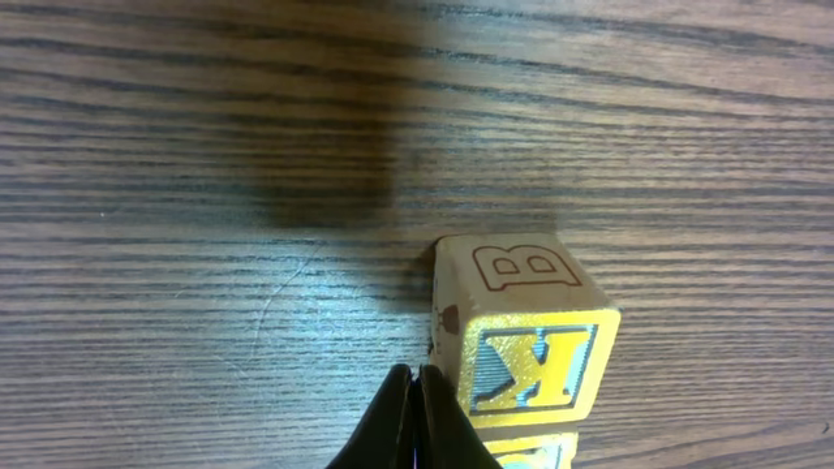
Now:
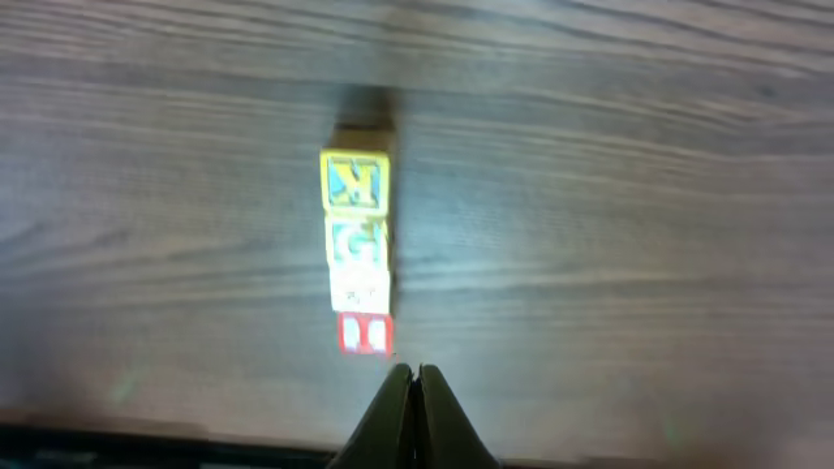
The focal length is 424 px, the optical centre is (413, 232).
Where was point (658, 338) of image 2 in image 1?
out of view
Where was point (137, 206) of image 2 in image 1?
[31, 440]
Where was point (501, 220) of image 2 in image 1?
[701, 375]
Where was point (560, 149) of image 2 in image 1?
[824, 261]
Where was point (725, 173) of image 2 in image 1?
out of view
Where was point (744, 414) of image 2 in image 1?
out of view
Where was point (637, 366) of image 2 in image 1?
out of view
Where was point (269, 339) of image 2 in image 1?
out of view
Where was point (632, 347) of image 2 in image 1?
out of view
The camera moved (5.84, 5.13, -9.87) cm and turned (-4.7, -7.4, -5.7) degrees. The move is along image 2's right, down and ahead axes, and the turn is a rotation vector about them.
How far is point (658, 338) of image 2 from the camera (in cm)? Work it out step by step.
Match in image 1: out of view, so can't triangulate
Depth ≈ 26.3 cm
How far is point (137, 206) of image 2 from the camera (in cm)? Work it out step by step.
Match in image 1: (31, 440)
Lens distortion: small
Without the rotation = (31, 440) rotated by (4.7, 7.4, 5.7) degrees = (115, 350)
Parallax in y = 350 − 206 = 144 px
Pixels from centre = 350 − 232 = 118 px
Depth = (focal length × move down − pixels from centre × move ahead) / parallax = (424 × 5.13 − 118 × (-9.87)) / 144 = (2175.12 − (-1164.66)) / 144 = 3339.78 / 144 = 23.2 cm
